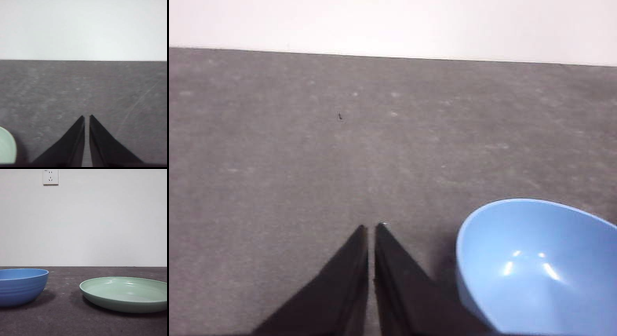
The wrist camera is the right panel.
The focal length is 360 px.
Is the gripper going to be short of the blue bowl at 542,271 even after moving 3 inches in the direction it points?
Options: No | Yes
Yes
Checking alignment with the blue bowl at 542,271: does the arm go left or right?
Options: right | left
right
